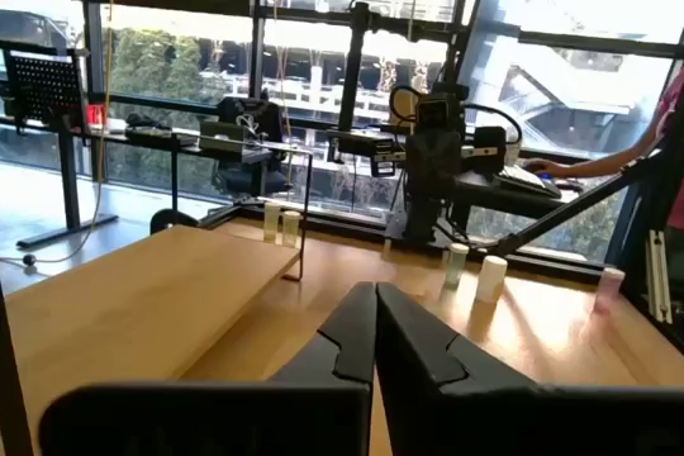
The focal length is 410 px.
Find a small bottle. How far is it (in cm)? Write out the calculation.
Pixel: (459, 248)
Opposite edges: (452, 287), (460, 243)
Size in pixels = sqrt((460 - 452)^2 + (287 - 243)^2) = 45 px
Physical size ≈ 7.2 cm
Distance from the camera = focal length * physical size / size in pixels = 410 * 7.2 / 45 = 65.6 cm
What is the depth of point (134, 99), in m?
3.625
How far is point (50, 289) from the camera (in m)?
0.388
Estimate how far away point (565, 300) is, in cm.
67.0
